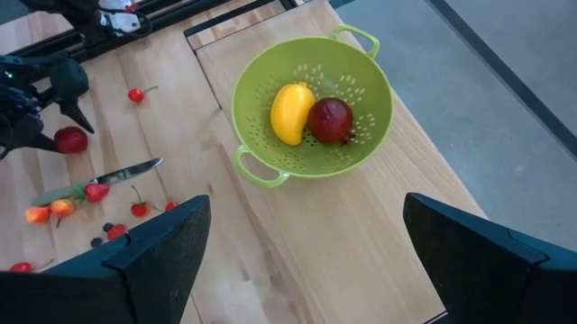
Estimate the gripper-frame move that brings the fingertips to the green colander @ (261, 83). left 1.5 in / up 0.9 in / forward 9.0 in
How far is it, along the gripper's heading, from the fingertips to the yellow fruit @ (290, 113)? 8.0 in
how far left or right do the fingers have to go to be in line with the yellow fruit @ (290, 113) left 0.3 in
